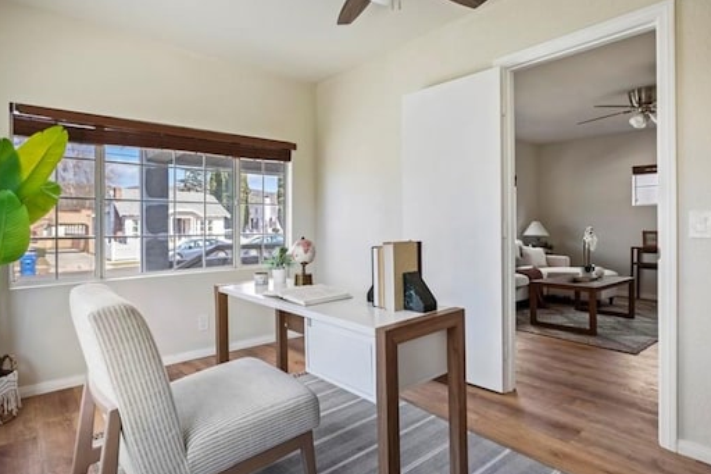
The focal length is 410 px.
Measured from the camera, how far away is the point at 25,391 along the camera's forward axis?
2.58m

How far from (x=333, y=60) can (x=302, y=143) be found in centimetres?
87

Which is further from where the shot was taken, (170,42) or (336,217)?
(336,217)

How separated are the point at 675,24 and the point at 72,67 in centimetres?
351

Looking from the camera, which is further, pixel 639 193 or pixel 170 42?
pixel 639 193

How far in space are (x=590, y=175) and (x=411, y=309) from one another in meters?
6.37

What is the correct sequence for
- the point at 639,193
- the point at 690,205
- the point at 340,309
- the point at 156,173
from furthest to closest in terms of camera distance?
the point at 639,193 > the point at 156,173 > the point at 690,205 > the point at 340,309

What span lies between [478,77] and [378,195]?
1.24 meters

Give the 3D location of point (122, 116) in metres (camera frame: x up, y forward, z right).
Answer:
(0.88, 2.89, -1.70)

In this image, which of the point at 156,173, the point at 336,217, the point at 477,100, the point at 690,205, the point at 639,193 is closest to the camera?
the point at 690,205

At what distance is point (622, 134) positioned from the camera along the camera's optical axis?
20.6ft

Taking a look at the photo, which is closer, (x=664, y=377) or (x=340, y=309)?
(x=340, y=309)

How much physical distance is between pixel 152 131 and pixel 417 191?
205 cm

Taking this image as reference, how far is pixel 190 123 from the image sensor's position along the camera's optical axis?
3.23 m

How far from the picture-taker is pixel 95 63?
9.05 feet

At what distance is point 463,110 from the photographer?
2745mm

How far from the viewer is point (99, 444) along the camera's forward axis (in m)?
2.01

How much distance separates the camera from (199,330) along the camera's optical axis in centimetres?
335

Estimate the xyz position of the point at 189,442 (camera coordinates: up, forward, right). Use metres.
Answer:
(-0.64, 1.28, -0.52)

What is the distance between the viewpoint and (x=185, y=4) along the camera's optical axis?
250cm

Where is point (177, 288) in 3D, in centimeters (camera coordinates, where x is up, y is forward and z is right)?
(-41, 322, -143)

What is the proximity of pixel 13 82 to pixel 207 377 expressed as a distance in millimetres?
2336

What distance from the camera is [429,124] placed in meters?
2.94
